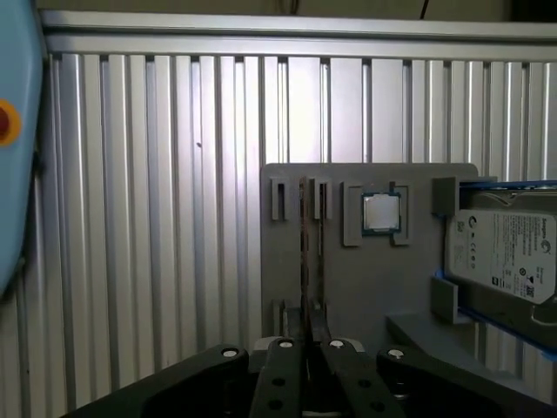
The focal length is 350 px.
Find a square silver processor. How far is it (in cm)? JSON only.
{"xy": [381, 208], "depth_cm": 30.6}
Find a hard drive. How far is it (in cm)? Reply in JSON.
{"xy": [501, 234], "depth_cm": 24.8}
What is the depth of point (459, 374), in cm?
9.4
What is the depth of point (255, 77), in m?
0.313
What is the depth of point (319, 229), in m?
0.311
